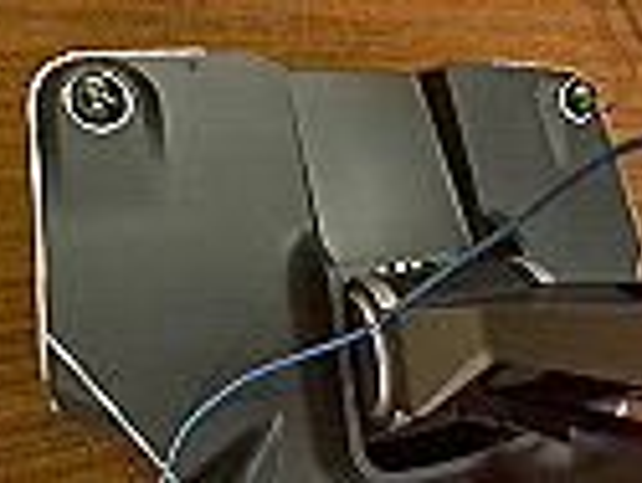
<question>How far is the spot at pixel (192,244) from me, looking through this camera?</question>
<answer>41.2 cm</answer>
<question>Can you tell me which is farther away, the spot at pixel (428,274) or the spot at pixel (444,326)?</question>
<answer>the spot at pixel (428,274)</answer>
<question>Give me the range from the camera to the spot at pixel (228,74).</question>
<answer>45.7 cm</answer>
<question>In this picture, how far from the camera is the spot at pixel (238,208)?</question>
<answer>42.9 cm</answer>
